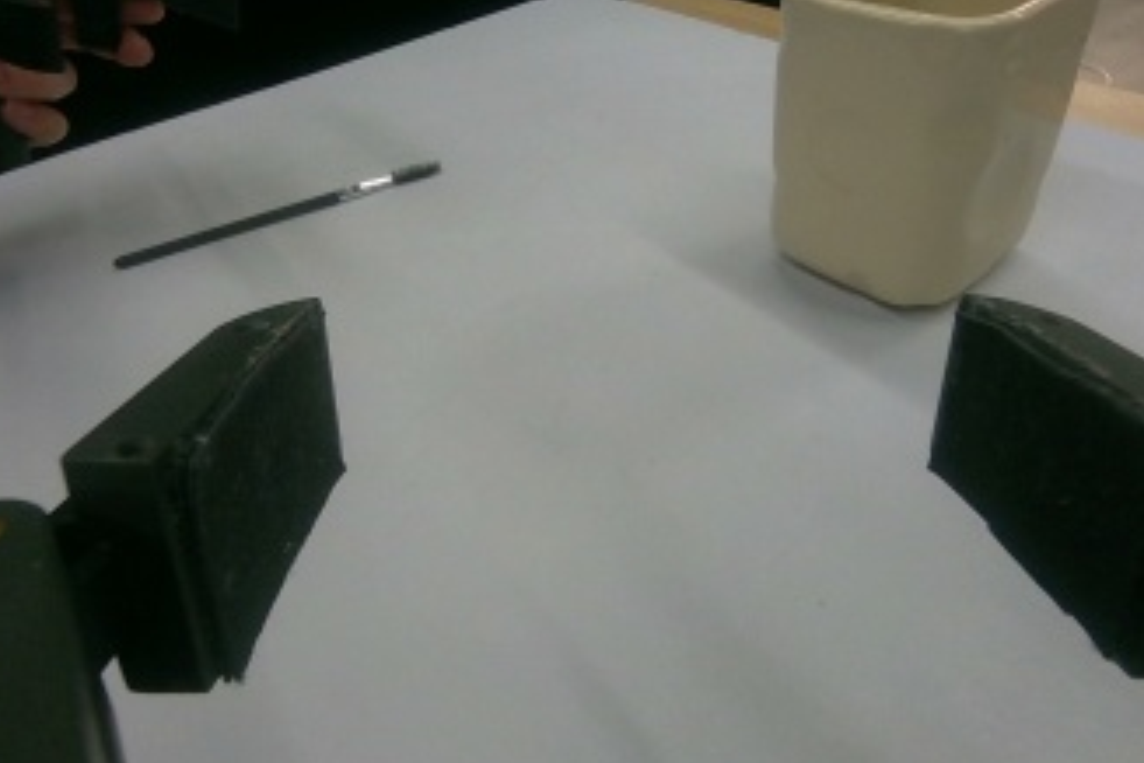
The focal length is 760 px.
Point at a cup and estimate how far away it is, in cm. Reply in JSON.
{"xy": [925, 113], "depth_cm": 23.3}
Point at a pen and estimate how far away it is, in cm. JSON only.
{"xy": [260, 222], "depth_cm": 40.1}
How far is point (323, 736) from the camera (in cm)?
18.9
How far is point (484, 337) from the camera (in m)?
0.31
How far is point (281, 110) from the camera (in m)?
0.51
